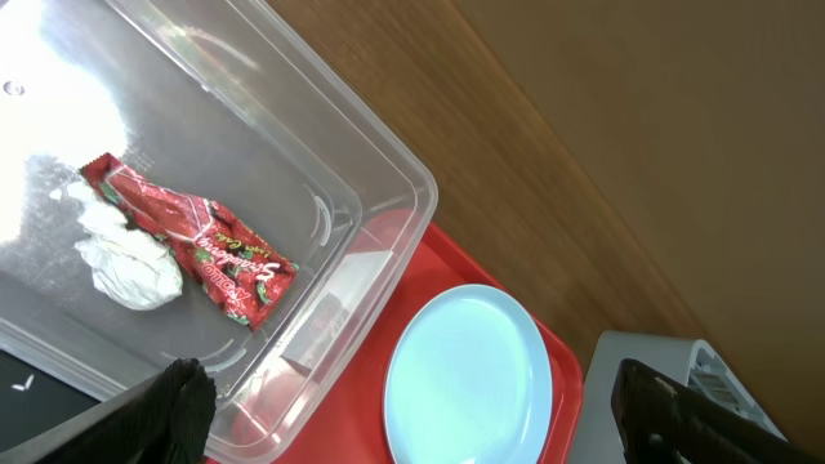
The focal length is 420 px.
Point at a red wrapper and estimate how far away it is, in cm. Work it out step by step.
Pixel: (245, 275)
Opposite edges: (100, 156), (276, 302)
Span in the image = sqrt((276 - 100)**2 + (302 - 156)**2) = 229 px
Real span ~ 13.5 cm
Depth = focal length * real span / span in the image = 420 * 13.5 / 229 = 24.8 cm
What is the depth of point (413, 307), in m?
0.355
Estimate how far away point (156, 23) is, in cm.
28.0
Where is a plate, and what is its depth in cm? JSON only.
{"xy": [468, 391], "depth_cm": 37.3}
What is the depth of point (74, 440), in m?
0.060
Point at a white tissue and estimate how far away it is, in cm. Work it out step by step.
Pixel: (135, 271)
Opposite edges: (92, 279), (132, 230)
Span in the image = sqrt((132 - 92)**2 + (279 - 230)**2) = 63 px
Real span ~ 3.3 cm
Depth = focal length * real span / span in the image = 420 * 3.3 / 63 = 22.0 cm
